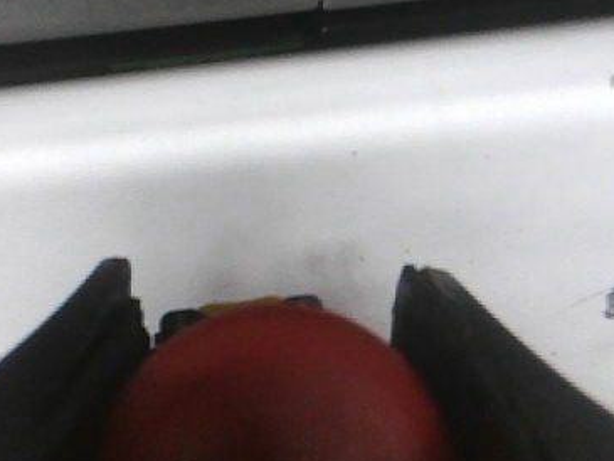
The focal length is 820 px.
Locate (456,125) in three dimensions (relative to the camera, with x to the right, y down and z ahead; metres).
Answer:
(0.034, -0.024, 0.187)

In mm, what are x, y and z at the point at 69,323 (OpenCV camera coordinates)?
(-28, 11, 99)

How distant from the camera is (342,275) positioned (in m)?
0.182

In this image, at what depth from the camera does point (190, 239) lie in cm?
17.9

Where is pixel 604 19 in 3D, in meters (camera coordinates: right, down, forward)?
(0.070, -0.050, 0.194)

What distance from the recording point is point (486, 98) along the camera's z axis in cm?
18.9

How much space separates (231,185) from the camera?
0.181 metres

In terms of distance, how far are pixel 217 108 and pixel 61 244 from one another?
0.045m

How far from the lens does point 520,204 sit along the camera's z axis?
187mm

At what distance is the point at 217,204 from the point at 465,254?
0.056 m

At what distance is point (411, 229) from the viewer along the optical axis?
18.4 centimetres

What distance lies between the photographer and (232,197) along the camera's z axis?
18.1 cm

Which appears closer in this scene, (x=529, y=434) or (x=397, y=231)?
(x=529, y=434)

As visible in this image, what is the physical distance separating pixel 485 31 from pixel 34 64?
10.3 cm

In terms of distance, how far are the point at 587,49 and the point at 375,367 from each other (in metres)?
0.126

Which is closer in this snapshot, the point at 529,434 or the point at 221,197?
the point at 529,434

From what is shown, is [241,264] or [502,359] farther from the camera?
[241,264]

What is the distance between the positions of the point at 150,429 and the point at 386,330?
9.4 cm

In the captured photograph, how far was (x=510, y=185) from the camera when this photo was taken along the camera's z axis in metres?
0.187

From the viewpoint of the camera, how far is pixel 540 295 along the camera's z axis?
0.186 meters
